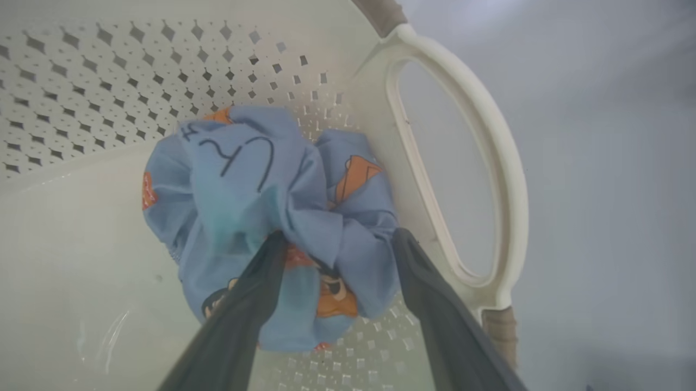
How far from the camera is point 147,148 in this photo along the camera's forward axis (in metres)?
0.168

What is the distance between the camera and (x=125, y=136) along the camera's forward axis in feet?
0.493

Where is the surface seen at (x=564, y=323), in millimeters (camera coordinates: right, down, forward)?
(242, 148, 283)

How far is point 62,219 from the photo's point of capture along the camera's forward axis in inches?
6.97

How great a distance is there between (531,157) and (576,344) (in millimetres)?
218

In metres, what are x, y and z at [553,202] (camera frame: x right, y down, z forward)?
(0.255, 0.015, 0.319)

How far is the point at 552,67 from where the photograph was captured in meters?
0.376

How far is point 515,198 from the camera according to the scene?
95 mm

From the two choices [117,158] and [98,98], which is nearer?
[98,98]

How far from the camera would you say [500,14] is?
36.5 centimetres

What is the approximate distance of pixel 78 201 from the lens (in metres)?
0.176

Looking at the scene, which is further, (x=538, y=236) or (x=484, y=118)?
(x=538, y=236)

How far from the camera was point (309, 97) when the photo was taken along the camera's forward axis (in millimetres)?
155

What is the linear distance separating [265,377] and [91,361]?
12.4 centimetres

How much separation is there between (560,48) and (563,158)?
0.194m

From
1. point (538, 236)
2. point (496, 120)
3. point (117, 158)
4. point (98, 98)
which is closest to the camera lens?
point (496, 120)

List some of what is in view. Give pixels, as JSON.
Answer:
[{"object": "basket handle", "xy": [489, 163]}, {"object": "clothes", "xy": [245, 174]}]

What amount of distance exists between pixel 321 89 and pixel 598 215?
0.405 m
